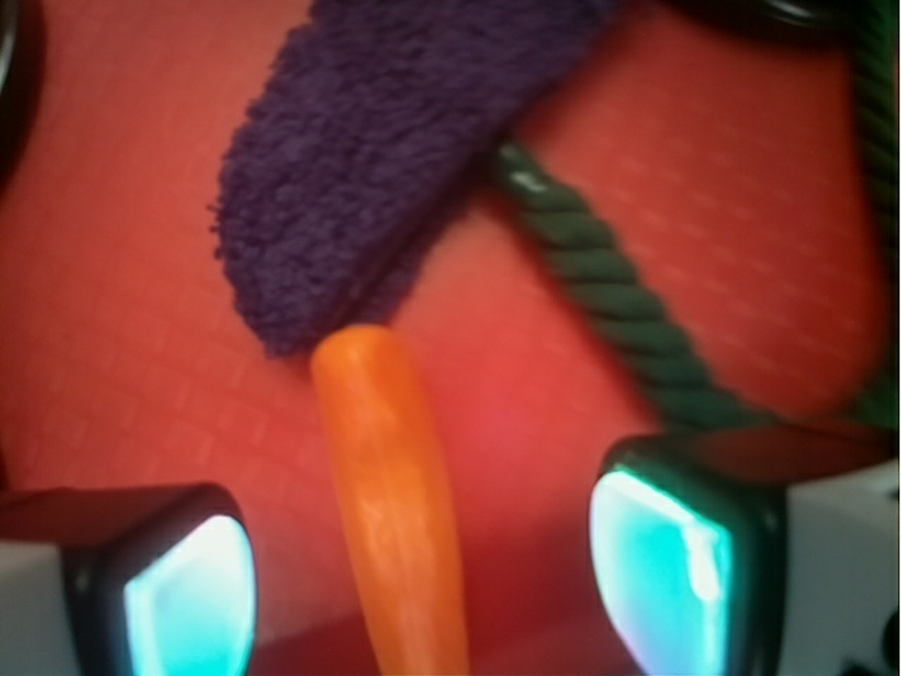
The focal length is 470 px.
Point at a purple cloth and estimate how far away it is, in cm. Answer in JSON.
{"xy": [382, 157], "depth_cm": 7.4}
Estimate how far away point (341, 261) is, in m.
0.074
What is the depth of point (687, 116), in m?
0.091
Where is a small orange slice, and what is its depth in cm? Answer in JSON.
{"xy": [396, 509], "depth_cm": 6.8}
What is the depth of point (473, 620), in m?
0.086
